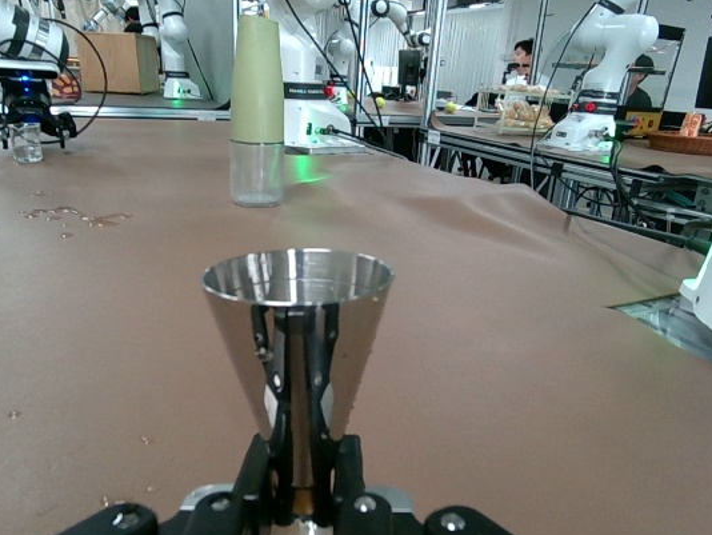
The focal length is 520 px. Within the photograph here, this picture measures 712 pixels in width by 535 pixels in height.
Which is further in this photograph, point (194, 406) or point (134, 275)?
point (134, 275)

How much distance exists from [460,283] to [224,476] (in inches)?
11.92

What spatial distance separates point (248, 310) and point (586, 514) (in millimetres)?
194

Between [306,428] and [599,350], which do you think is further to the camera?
[599,350]

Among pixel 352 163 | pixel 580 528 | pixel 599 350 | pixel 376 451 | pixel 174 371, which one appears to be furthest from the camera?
pixel 352 163

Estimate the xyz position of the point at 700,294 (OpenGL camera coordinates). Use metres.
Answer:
(0.276, -0.021, -0.419)

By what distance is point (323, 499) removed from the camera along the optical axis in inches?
5.17

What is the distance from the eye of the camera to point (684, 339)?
0.396m

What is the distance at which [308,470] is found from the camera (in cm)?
12.6

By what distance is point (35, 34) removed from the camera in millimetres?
891

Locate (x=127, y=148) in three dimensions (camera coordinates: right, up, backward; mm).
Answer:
(-494, 256, -1094)

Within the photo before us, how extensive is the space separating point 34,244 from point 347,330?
1.619ft

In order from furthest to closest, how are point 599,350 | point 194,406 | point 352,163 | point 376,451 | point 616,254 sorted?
point 352,163, point 616,254, point 599,350, point 194,406, point 376,451

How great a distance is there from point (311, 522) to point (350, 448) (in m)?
0.024

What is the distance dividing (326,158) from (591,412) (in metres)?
0.911

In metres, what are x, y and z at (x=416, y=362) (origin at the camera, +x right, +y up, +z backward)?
(0.039, -0.061, -0.335)

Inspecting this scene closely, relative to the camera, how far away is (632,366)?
0.351 metres

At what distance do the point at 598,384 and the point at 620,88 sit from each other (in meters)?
1.596

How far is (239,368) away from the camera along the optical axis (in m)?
0.118

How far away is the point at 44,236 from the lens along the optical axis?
0.514 meters

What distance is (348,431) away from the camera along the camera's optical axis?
26.3cm

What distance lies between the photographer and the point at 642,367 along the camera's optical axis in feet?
1.148

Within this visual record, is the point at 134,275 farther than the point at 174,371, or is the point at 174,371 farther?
the point at 134,275
